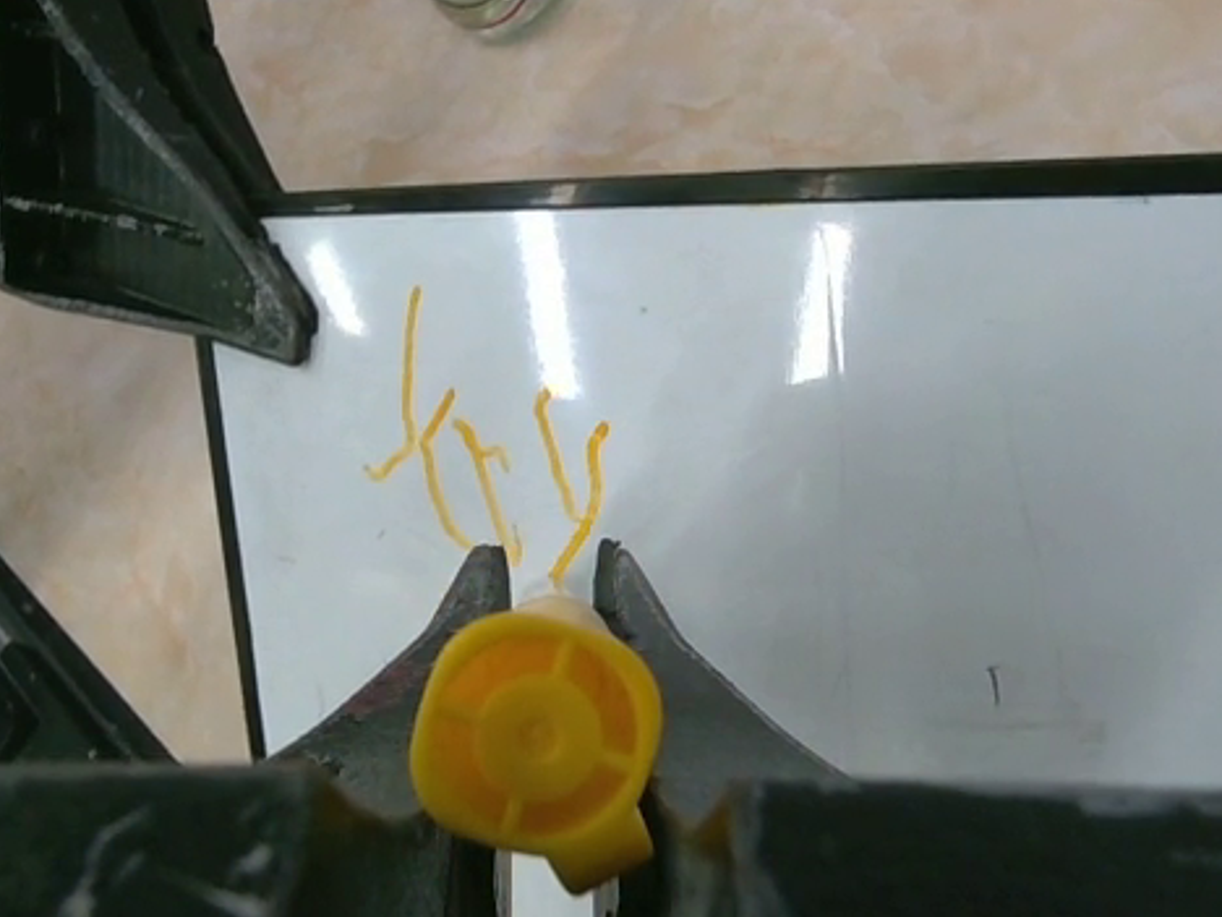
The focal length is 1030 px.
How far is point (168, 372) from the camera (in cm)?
46.4
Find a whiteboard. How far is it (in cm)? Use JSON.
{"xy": [1035, 492], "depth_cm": 16.0}
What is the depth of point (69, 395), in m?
0.490
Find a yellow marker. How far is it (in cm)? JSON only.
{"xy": [533, 740], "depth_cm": 7.7}
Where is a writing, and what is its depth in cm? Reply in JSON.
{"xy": [419, 445], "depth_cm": 22.5}
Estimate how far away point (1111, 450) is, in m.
0.153
